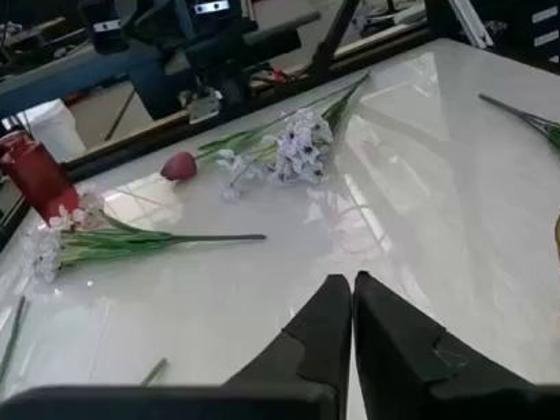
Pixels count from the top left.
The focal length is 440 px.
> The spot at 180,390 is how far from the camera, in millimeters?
36 mm or so.
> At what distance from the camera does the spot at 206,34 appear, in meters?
I'd estimate 0.539 m.
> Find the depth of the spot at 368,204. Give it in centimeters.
Close to 39.2 cm.
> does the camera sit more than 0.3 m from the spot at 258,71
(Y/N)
Y.
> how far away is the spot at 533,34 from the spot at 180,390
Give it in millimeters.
I get 868 mm.
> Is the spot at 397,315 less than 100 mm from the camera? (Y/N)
Y.
